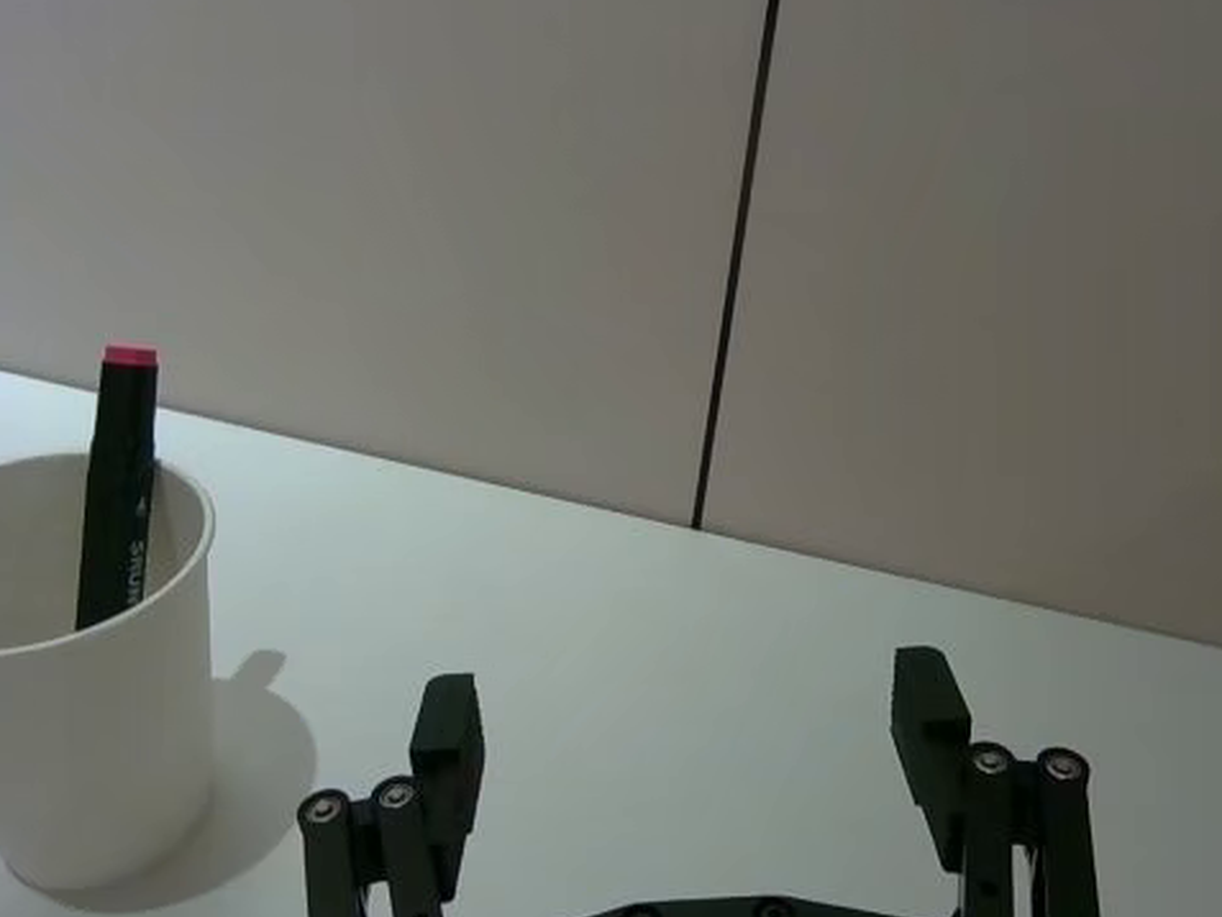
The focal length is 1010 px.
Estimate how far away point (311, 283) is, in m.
0.489
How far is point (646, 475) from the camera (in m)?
0.496
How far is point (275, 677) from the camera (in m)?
0.396
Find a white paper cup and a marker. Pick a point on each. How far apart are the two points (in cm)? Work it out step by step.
White paper cup: pixel (73, 738), depth ≈ 26.7 cm
Marker: pixel (124, 421), depth ≈ 30.3 cm
Gap across the image ≈ 8.4 cm
Depth gap = 30.3 - 26.7 = 3.6 cm
Distance = √(gap across the image² + depth gap²) = √(8.4² + 3.6²) = 9.1 cm
